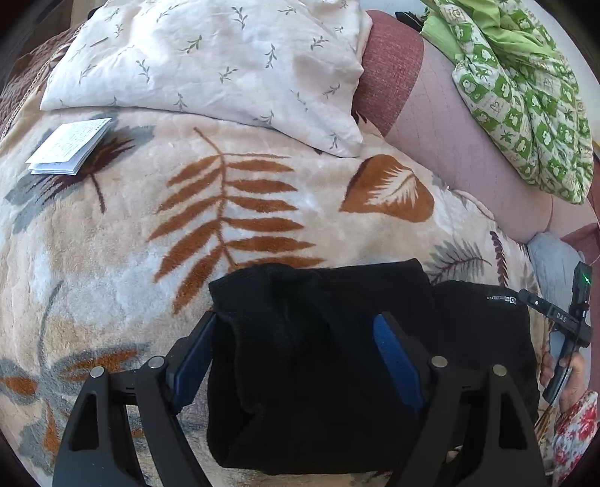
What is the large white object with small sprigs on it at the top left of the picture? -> A pillow
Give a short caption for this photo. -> Robot grippers over dark folded fabric
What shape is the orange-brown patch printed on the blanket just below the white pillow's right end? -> Leaf or heart shape
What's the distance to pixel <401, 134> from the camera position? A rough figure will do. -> Depth: 292 mm.
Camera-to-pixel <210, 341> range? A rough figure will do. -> Estimated at 94 mm.
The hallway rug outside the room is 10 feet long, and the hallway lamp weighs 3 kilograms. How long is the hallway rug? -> The hallway rug is 10 feet long.
